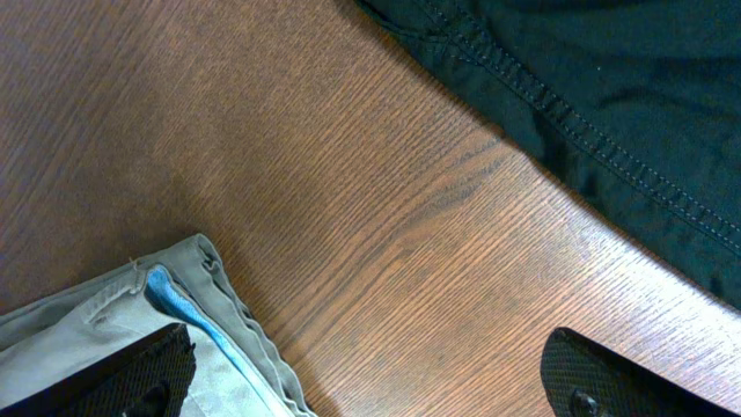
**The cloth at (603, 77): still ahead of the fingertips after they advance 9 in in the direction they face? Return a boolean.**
False

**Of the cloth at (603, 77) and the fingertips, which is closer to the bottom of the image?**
The fingertips

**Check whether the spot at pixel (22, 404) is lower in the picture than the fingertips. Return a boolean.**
True

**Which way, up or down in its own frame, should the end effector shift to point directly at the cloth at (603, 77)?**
Up

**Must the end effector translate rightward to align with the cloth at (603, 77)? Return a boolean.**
True

